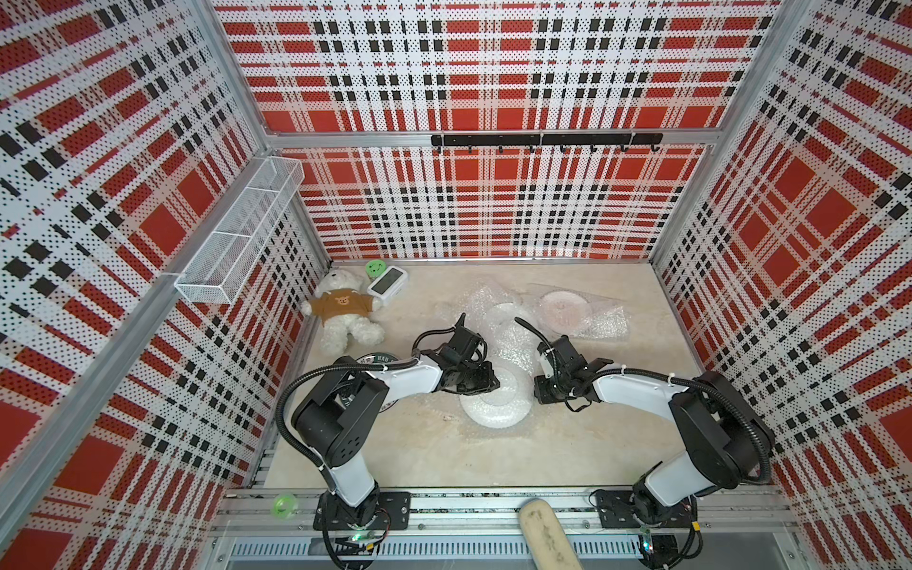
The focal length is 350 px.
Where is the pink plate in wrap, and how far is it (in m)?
(565, 312), 1.085 m
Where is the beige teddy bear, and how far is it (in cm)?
(346, 309), 101.3 cm
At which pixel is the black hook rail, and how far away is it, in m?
(531, 142), 0.911 m
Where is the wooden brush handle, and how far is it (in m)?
(550, 546), 0.672 m
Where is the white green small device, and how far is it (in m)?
(384, 288), 1.095 m
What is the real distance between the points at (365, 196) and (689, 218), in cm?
100.8
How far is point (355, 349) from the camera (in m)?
0.996
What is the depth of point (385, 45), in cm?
76.5
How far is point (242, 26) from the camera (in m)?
0.743
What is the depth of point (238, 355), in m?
0.827
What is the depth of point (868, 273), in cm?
59.3
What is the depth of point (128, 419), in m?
0.566
